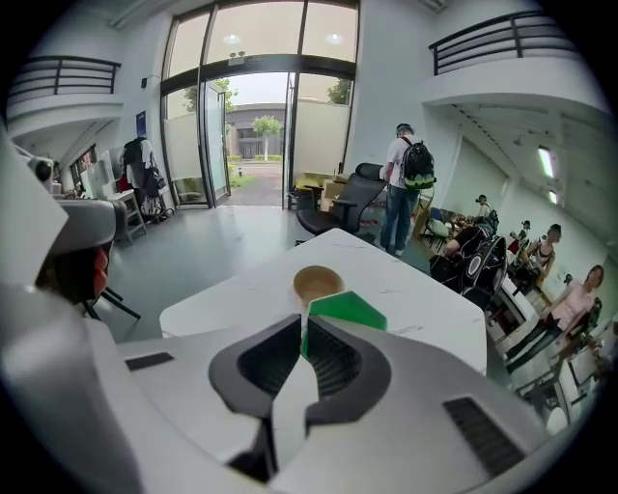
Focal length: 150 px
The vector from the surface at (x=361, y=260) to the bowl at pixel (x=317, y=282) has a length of 0.21 metres.
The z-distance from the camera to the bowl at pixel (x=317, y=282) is 0.37 metres.
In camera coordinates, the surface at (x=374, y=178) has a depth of 1.33 metres.
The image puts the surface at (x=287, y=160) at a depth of 2.30 metres.
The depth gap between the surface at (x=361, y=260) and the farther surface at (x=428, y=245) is 2.01 metres.
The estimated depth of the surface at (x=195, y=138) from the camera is 1.92 metres.
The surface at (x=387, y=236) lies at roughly 1.83 metres from the camera.
